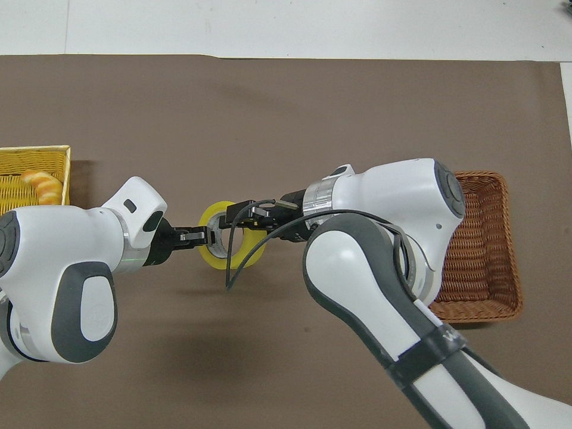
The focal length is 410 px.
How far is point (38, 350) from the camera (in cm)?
44.1
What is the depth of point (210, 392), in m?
0.83
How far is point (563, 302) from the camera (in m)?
0.86
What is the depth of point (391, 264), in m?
0.39
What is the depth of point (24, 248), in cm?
41.0
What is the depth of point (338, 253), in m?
0.40
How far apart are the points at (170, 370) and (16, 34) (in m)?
0.83
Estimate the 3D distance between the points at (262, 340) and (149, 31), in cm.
73.6
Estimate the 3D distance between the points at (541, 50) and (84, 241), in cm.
107.8
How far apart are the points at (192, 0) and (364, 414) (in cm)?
98.4
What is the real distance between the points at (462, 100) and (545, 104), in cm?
18.9
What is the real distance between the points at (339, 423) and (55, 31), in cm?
105.8
